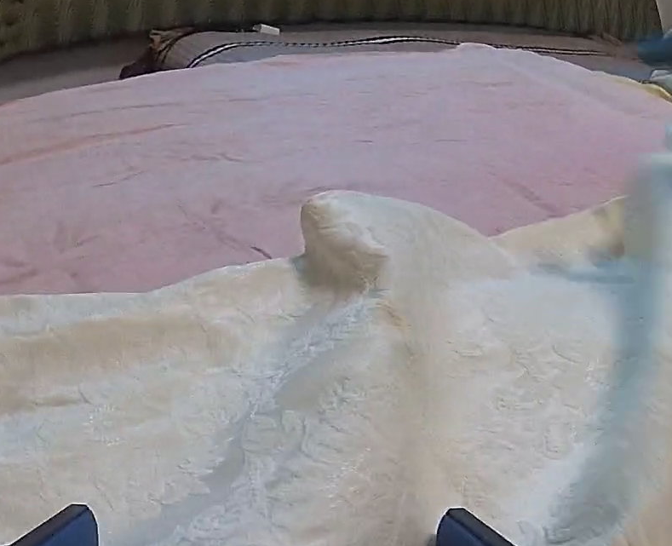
Input: Looking at this photo, what's the depth of point (478, 116)? Use m.
Output: 0.462 m
Input: Looking at this photo, what's the depth of point (58, 36)? Use m.
Output: 1.199 m
Input: Looking at this photo, what's the depth of point (554, 161)? Use m.
Output: 0.380 m
Input: Looking at this photo, what's the depth of point (145, 403)? Use m.
Output: 0.167 m
